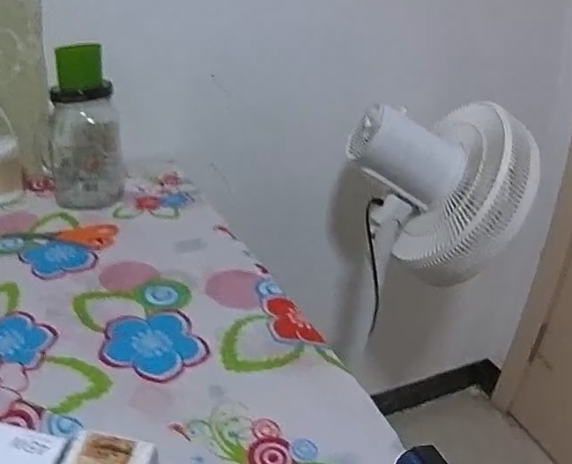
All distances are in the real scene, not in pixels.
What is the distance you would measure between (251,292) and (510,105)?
2.643 feet

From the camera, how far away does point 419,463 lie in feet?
0.333

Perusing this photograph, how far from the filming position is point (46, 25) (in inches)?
24.00

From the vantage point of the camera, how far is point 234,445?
0.305 meters

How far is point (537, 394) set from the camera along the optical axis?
1.252 meters

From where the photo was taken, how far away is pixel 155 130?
2.418ft

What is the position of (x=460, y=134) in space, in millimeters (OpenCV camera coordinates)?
(264, -149, 778)

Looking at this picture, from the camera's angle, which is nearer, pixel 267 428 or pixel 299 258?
pixel 267 428

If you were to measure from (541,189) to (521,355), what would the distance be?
17.02 inches

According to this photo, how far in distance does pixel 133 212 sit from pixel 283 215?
343mm

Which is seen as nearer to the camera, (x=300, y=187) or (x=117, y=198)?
(x=117, y=198)

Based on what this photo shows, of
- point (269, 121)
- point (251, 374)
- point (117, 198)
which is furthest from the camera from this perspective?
point (269, 121)

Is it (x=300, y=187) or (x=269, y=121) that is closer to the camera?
(x=269, y=121)

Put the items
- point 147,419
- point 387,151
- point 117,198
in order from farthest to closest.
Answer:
point 387,151 → point 117,198 → point 147,419

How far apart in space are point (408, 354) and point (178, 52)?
2.857 ft

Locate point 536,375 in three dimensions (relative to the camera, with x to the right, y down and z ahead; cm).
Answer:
(65.3, 33.9, 125.1)

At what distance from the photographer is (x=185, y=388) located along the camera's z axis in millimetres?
347

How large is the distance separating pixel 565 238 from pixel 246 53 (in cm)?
84.1

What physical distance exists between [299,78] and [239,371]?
1.794 feet

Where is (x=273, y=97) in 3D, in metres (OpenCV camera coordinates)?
(-0.014, -0.202, 0.797)

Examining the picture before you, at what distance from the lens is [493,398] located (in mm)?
1383

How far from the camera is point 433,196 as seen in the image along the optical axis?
2.481 ft

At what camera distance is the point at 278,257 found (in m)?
0.923
